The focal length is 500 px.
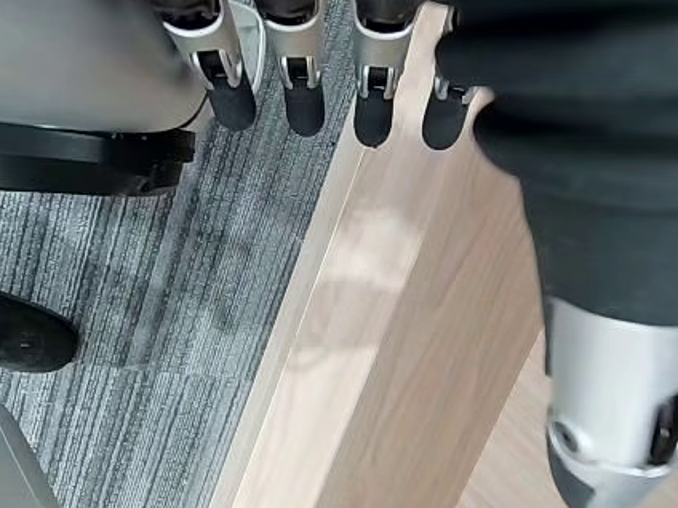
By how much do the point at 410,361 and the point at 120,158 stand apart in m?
0.436

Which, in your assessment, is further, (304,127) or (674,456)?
(304,127)

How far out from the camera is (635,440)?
70 millimetres

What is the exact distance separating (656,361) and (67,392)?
591mm

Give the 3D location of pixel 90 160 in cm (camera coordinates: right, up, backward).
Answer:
(-8.0, 3.0, -16.1)

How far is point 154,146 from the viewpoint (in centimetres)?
17.9

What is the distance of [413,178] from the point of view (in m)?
0.470

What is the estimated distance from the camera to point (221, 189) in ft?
1.673

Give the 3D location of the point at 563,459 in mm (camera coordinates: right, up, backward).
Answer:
(36, -33, -81)

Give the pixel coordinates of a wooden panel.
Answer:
(344, 388)

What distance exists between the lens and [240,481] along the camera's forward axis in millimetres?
555

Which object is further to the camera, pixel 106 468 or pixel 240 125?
pixel 106 468

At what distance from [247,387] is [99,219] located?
0.824 feet

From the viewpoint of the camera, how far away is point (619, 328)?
61mm

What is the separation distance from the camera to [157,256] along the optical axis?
1.693 feet

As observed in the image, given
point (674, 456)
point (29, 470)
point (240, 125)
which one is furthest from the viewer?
point (29, 470)

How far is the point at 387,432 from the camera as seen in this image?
57.6 cm

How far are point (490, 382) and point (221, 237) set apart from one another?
1.170 feet
